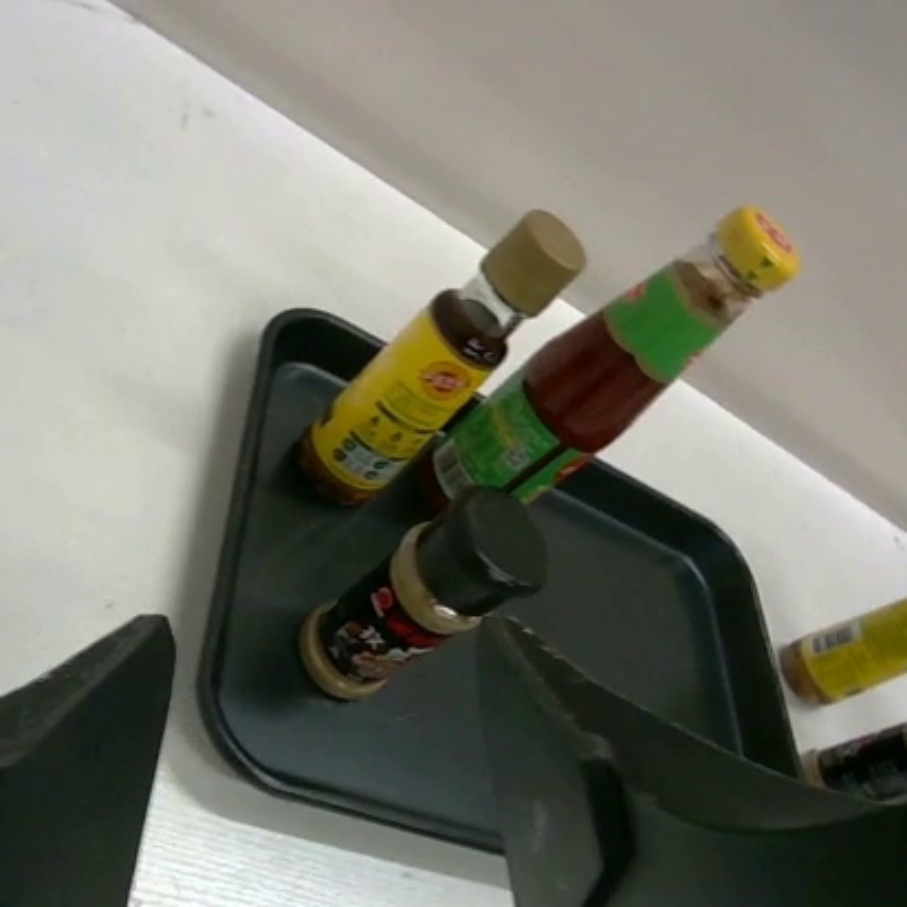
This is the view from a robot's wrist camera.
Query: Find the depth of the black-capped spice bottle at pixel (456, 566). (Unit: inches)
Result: The camera is 10.8in from the black-capped spice bottle at pixel (456, 566).
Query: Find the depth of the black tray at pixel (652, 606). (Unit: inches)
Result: The camera is 19.5in from the black tray at pixel (652, 606).
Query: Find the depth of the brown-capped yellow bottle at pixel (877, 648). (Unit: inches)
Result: The camera is 19.6in from the brown-capped yellow bottle at pixel (877, 648).
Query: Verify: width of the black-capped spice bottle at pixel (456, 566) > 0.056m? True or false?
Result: false
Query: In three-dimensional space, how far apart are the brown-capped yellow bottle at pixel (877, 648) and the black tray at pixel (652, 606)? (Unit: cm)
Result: Somewhere around 13.6cm.
